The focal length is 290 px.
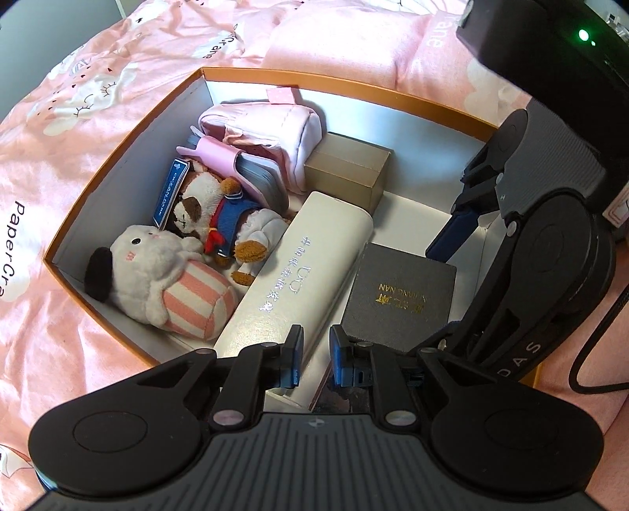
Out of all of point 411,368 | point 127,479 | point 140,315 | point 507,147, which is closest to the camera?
point 127,479

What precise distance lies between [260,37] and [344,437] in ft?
1.630

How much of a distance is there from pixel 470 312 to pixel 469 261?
0.141 meters

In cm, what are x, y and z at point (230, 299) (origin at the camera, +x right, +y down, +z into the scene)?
(-5.8, 2.5, 19.8)

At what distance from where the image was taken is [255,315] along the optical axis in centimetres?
20.0

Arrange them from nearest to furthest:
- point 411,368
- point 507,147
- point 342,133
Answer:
point 411,368, point 507,147, point 342,133

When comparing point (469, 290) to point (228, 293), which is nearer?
point (228, 293)

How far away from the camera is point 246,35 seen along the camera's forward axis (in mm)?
385

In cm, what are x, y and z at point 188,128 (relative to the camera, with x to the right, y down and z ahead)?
(-11.3, -12.0, 22.5)

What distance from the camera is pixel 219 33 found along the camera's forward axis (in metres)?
0.428

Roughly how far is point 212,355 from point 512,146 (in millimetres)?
173

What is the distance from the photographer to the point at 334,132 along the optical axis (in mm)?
231

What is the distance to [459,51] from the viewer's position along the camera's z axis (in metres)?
0.193

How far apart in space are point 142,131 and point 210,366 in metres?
0.198

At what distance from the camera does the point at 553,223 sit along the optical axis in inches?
3.11

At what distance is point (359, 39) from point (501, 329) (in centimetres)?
27.9

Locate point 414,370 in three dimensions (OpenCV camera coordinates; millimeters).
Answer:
(32, 35, 87)

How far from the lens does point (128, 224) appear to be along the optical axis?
201 millimetres

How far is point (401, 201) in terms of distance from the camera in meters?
0.262

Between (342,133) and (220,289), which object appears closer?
(220,289)

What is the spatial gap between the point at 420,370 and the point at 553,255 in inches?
2.38

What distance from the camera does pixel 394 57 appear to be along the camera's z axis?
219mm

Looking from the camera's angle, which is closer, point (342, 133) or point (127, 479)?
point (127, 479)
